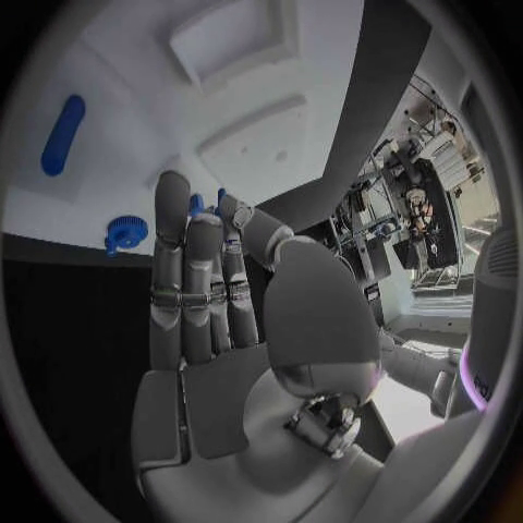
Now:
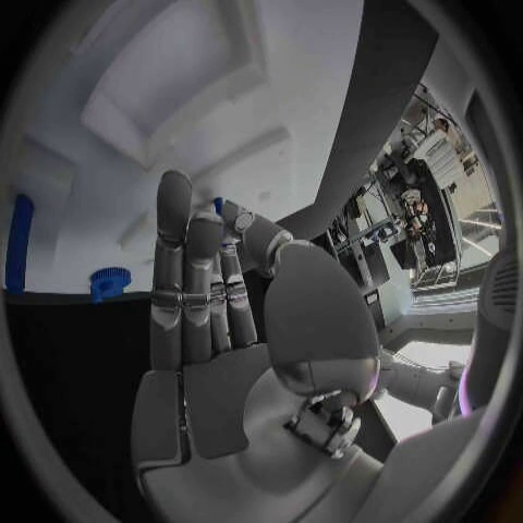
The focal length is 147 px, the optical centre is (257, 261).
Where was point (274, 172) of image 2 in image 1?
[291, 133]
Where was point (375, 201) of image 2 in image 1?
[379, 197]
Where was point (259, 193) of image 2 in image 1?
[277, 152]
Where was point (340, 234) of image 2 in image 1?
[343, 228]
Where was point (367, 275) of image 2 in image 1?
[369, 268]
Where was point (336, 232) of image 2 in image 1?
[339, 225]
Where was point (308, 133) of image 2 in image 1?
[321, 102]
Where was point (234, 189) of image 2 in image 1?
[258, 142]
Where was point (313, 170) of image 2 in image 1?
[323, 139]
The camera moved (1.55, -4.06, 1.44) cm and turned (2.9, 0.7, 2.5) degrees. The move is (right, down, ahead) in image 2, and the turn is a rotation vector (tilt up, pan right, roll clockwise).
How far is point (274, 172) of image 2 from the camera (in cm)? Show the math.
Same point in image 1: (291, 133)
Lens distortion: too large to triangulate
Depth ≈ 12.7 cm
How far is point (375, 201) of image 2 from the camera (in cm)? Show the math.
Same point in image 1: (379, 197)
Lens distortion: too large to triangulate
Depth ≈ 247.3 cm
